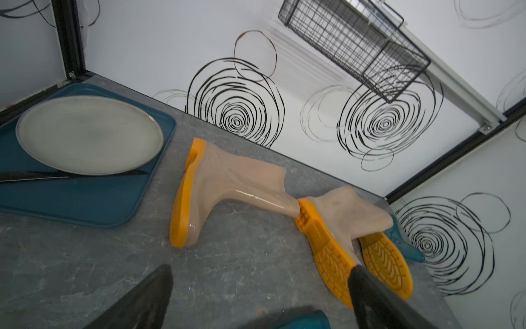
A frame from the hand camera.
To push the plate at [86, 135] aside, should the gripper travel along the left or right part of the frame? Answer: Left
If someone accidentally deleted half the image and the plate at [86, 135] vanished, which half went, left or right? Answer: Left
